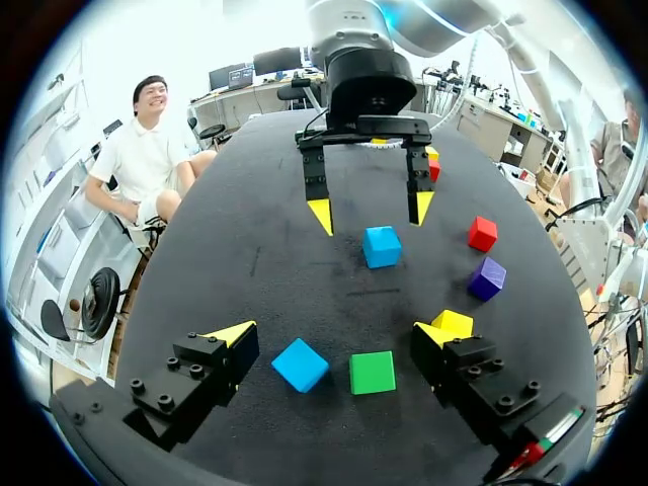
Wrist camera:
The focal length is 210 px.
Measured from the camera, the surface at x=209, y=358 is 0.058 meters away.
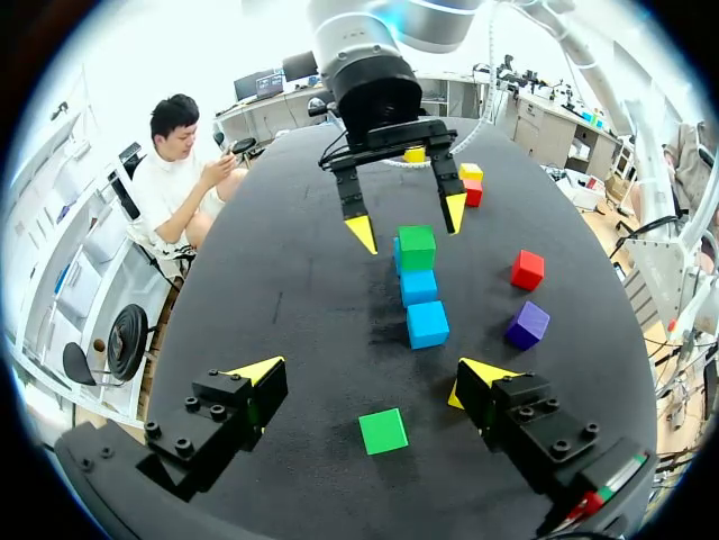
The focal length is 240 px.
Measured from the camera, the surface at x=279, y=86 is 1.756 meters away.
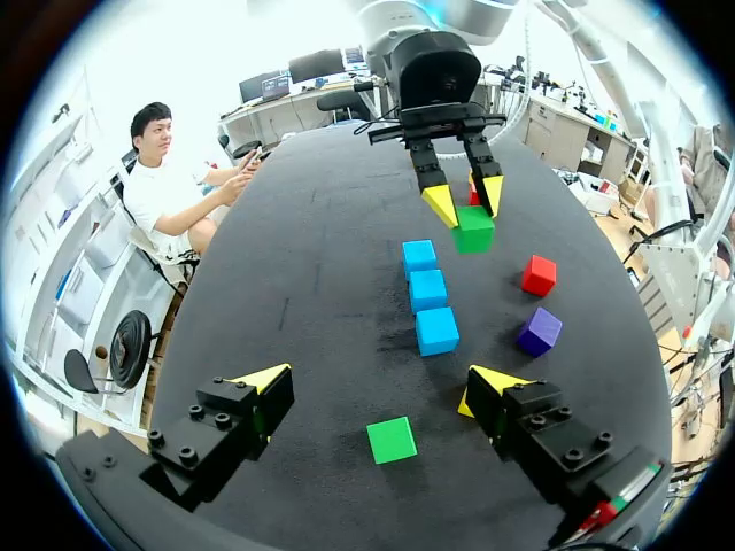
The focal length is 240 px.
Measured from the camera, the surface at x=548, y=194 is 0.342 meters away.
